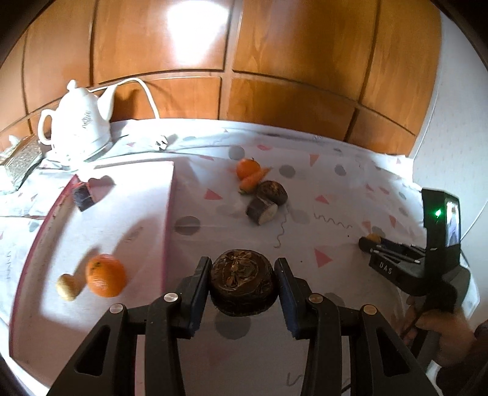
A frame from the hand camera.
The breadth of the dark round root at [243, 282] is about 37mm.
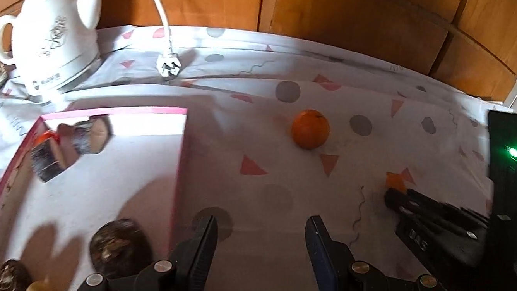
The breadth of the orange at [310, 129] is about 40mm.
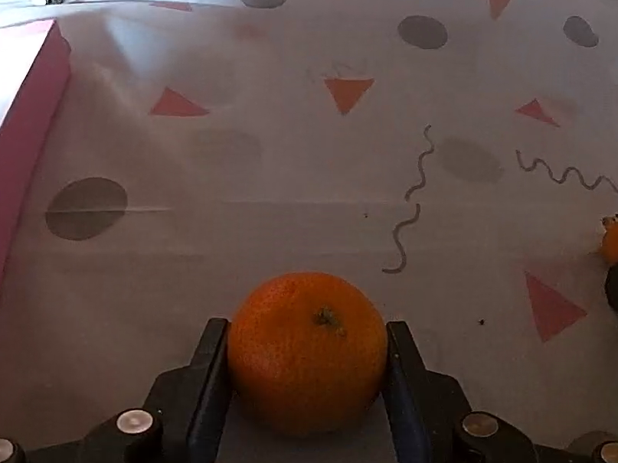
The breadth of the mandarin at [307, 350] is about 35mm.
